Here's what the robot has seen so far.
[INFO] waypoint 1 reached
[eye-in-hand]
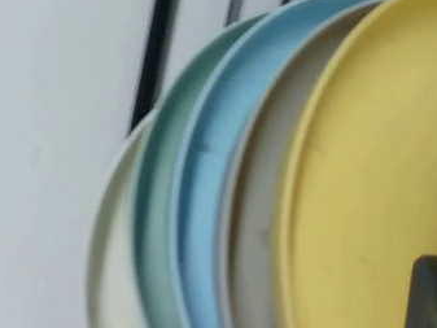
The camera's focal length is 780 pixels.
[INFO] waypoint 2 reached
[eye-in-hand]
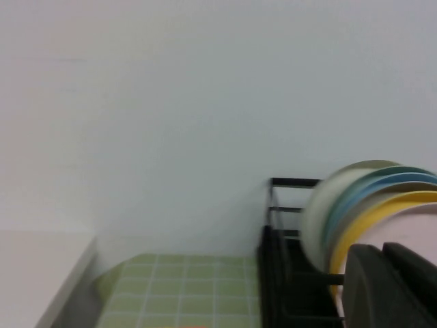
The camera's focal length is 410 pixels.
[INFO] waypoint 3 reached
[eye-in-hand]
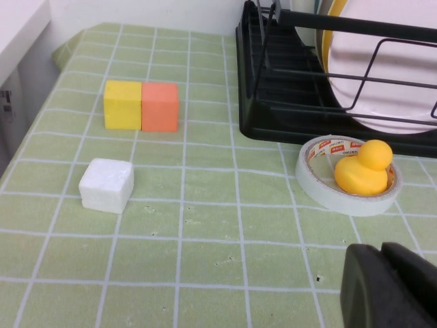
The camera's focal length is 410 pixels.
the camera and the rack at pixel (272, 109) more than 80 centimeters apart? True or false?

False

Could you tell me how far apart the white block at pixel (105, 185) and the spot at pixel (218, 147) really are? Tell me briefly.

Just about 12.3 centimeters.

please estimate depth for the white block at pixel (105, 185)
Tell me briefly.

About 29.1 centimeters from the camera.

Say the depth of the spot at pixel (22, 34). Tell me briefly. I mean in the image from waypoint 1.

About 41.0 centimeters.

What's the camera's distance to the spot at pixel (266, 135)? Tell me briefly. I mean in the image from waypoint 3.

I'd estimate 39.1 centimeters.

